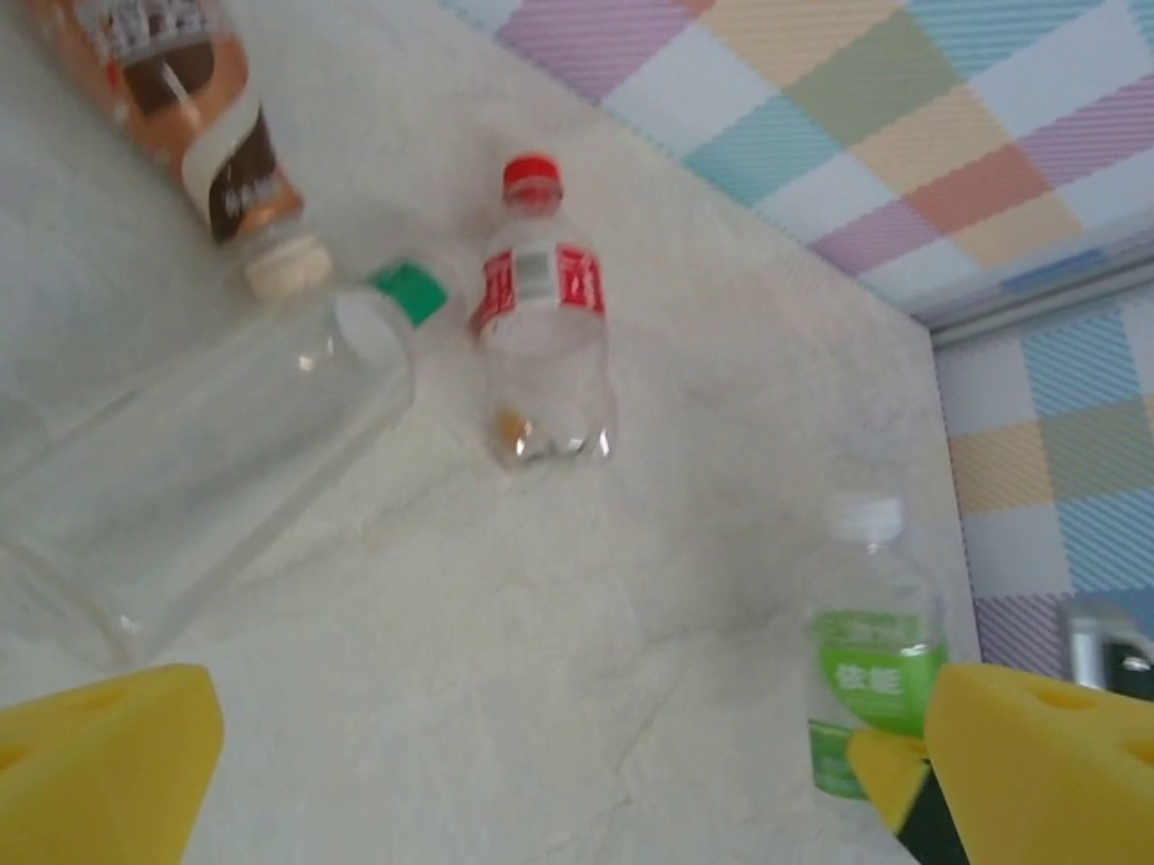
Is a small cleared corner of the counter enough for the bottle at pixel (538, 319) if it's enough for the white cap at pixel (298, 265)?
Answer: no
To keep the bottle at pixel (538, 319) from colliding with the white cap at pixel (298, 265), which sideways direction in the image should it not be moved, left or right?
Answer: left
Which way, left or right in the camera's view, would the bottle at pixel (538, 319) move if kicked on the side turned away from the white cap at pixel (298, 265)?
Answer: left
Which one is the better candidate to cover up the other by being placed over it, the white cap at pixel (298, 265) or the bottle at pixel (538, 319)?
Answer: the bottle
